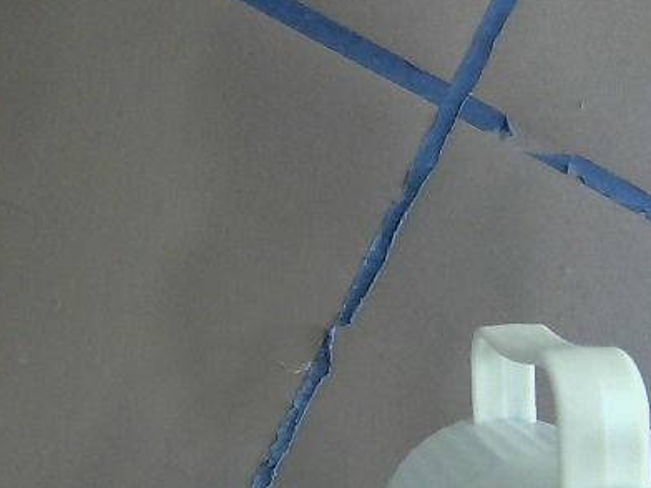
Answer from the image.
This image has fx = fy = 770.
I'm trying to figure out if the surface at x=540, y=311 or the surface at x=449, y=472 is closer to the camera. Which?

The surface at x=449, y=472

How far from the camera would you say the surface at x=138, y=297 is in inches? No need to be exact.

Roughly 12 inches

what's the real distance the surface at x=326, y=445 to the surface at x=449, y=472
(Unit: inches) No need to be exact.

Roughly 5 inches

